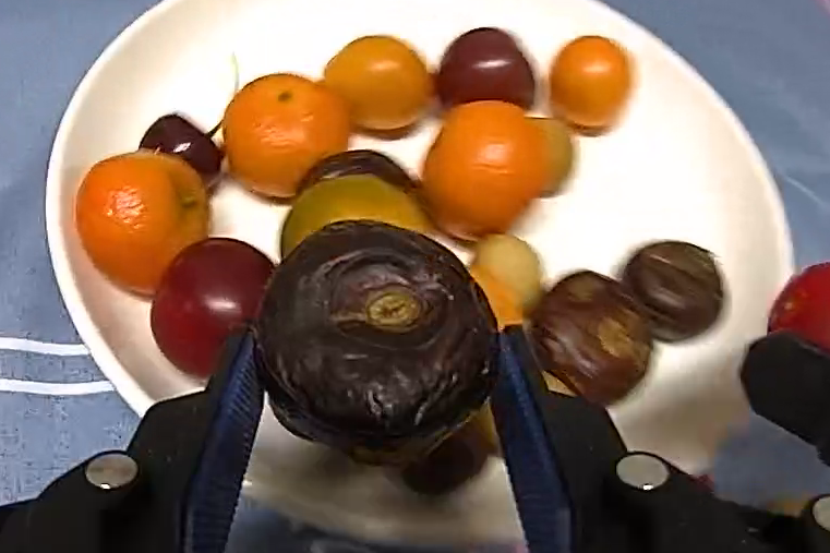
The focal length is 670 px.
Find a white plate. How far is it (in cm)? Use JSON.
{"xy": [689, 159], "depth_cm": 25.1}
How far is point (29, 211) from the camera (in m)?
0.218
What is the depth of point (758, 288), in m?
0.198
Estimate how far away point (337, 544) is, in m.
0.160
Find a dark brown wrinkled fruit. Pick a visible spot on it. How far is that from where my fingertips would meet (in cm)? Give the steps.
Where the fingertips would meet: pixel (372, 354), depth ≈ 13.1 cm
Dark brown wrinkled fruit: pixel (379, 340), depth ≈ 10.6 cm
Forward = object depth − fingertip depth = 10.6 − 13.1 = -2.5 cm
Right of the fingertips ≈ 0.1 cm
Down from the fingertips ≈ -0.9 cm
Straight-line distance = √(forward² + right² + down²) = √((-2.5)² + 0.1² + (-0.9)²) = 2.7 cm
